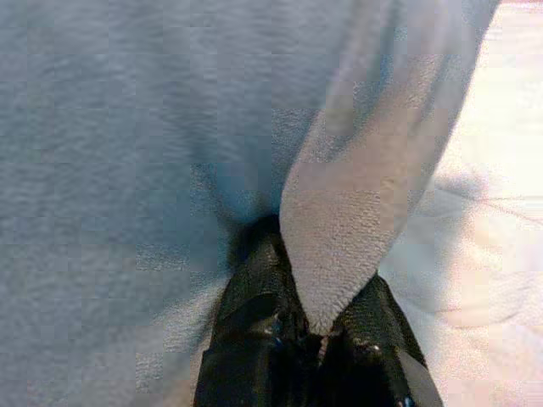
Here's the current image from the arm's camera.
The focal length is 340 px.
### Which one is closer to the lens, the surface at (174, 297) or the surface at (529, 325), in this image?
The surface at (174, 297).

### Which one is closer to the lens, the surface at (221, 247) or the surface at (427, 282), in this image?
The surface at (221, 247).

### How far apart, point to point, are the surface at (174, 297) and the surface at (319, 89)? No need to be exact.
5 centimeters.

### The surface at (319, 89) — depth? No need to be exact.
7 centimeters.

